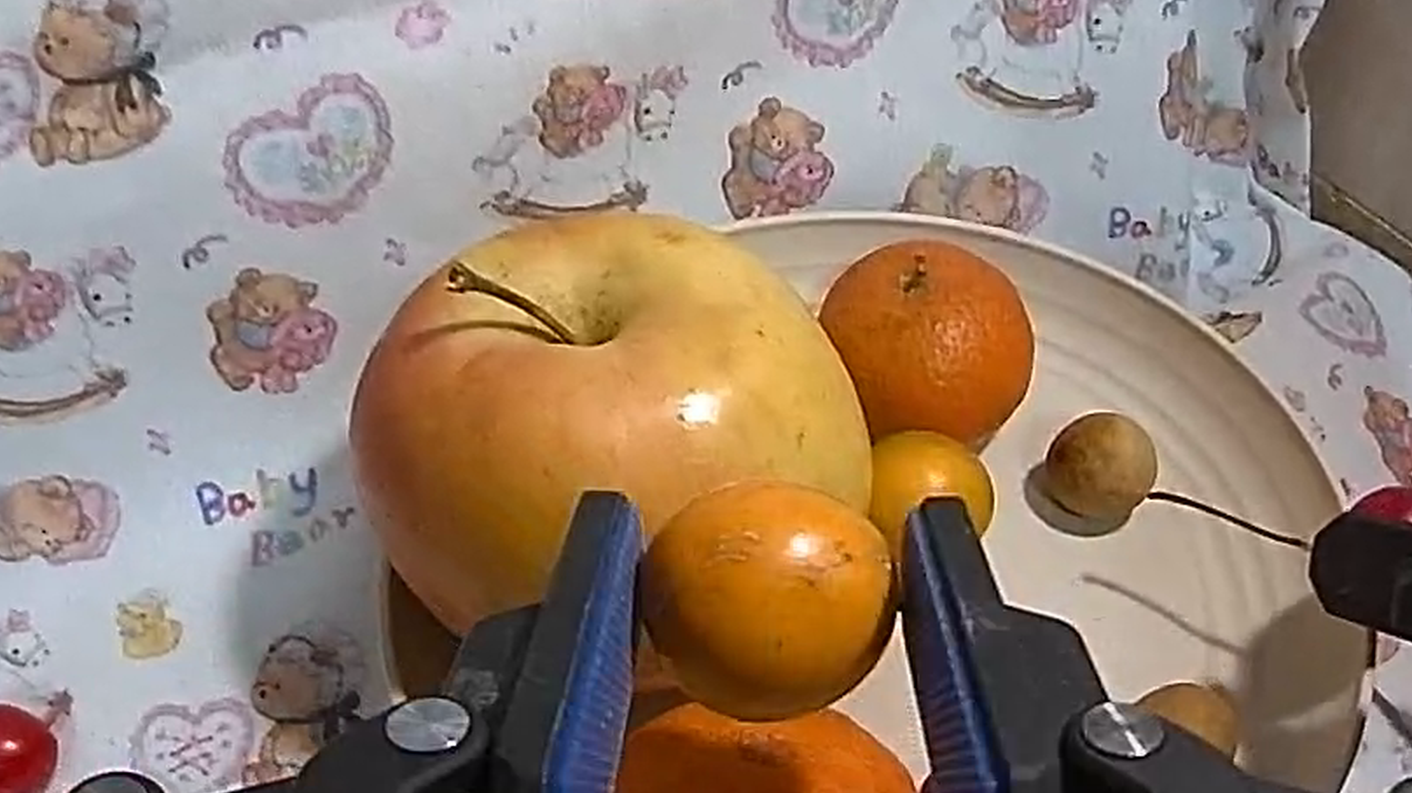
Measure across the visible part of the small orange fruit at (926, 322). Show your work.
Real span ≈ 4.8 cm
Opposite edges: (892, 244), (981, 445)
Span in pixels = √((981 - 892)² + (445 - 244)²) = 220 px
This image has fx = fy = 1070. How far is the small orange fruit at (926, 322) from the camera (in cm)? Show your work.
Distance from the camera = focal length · real span / span in pixels = 1070 · 4.8 / 220 = 23.3 cm
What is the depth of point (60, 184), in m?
0.177
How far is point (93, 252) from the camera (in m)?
0.187
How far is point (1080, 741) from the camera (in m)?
0.073
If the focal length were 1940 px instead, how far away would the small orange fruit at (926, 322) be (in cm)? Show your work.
Distance from the camera = focal length · real span / span in pixels = 1940 · 4.8 / 220 = 42.3 cm
